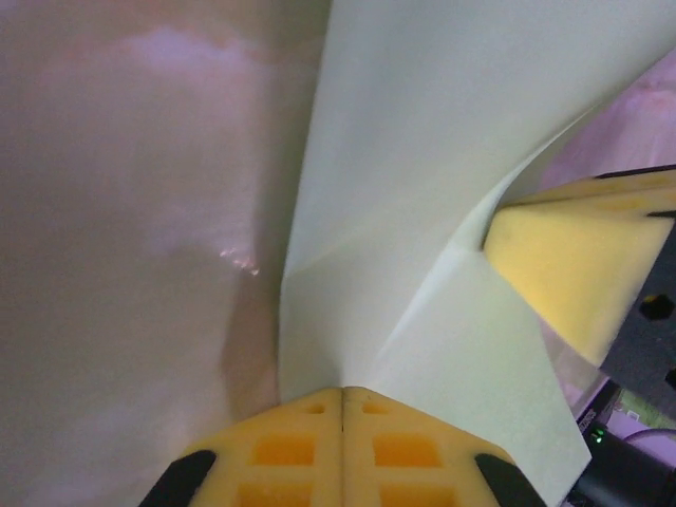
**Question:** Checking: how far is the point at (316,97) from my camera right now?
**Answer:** 6.2 centimetres

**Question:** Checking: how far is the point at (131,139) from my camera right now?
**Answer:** 4.7 centimetres

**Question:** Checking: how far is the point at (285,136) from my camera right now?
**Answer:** 6.1 centimetres

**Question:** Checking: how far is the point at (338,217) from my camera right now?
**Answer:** 7.4 centimetres

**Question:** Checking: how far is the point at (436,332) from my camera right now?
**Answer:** 11.6 centimetres

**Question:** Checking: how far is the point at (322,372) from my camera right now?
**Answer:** 8.7 centimetres

